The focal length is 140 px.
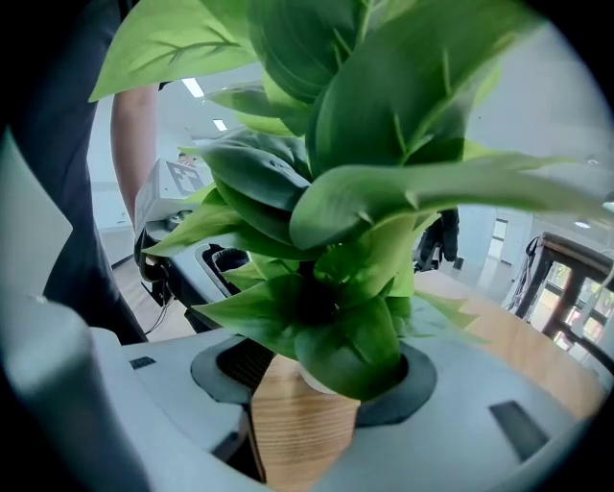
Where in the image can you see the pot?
[309,382]

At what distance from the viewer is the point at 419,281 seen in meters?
0.41
